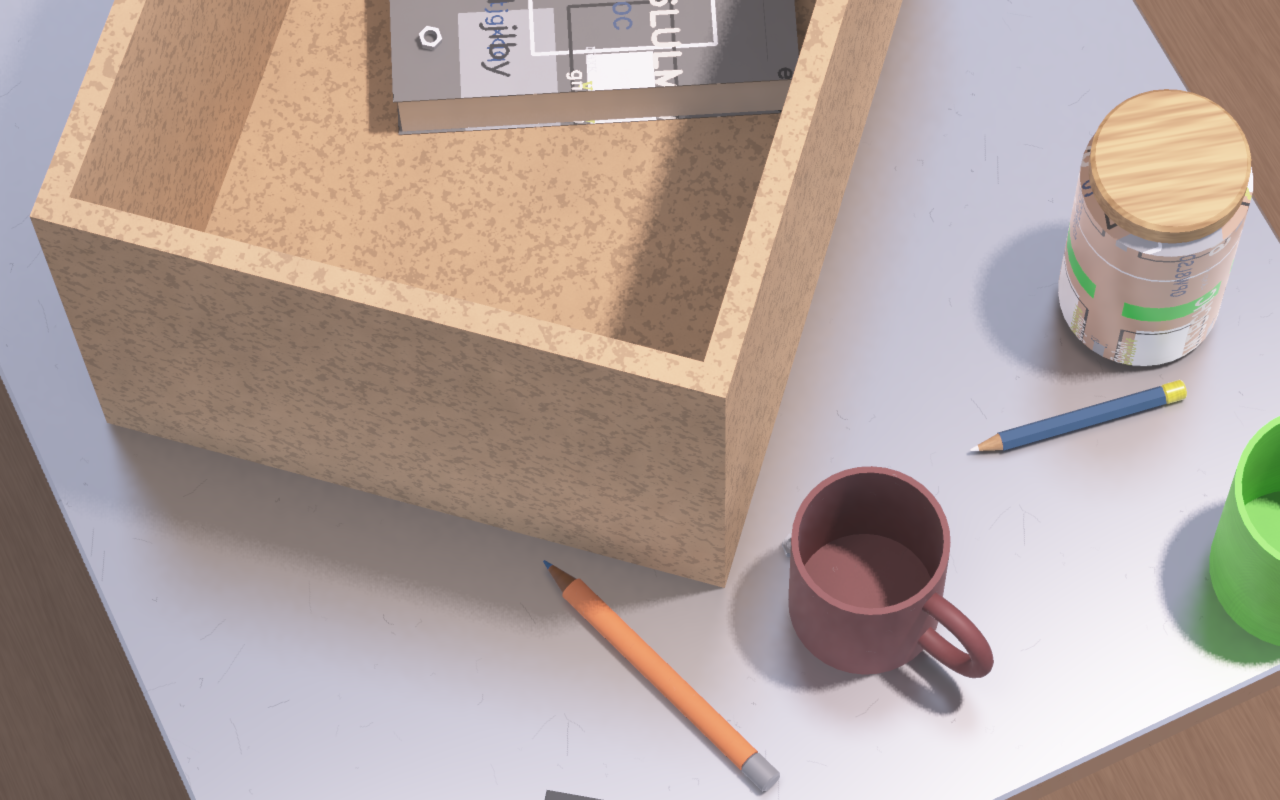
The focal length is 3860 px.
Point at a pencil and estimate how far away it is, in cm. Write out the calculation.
Pixel: (1085, 417)
Edges: (970, 449), (1185, 388)
Apparent size = sqrt((1185 - 970)^2 + (449 - 388)^2) = 223 px
Real size ≈ 10.5 cm
Distance from the camera = focal length * real size / apparent size = 3860 * 10.5 / 223 = 181.7 cm
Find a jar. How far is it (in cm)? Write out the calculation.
Pixel: (1155, 227)
Edges: (1073, 206), (1236, 247)
Apparent size = sqrt((1236 - 1073)^2 + (247 - 206)^2) = 168 px
Real size ≈ 7.4 cm
Distance from the camera = focal length * real size / apparent size = 3860 * 7.4 / 168 = 170.0 cm
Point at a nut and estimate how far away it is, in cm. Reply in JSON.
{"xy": [430, 31], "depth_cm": 183.2}
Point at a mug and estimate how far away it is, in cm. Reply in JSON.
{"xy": [877, 576], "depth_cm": 175.9}
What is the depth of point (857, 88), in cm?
177.2
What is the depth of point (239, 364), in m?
1.684
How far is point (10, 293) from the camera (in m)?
1.828
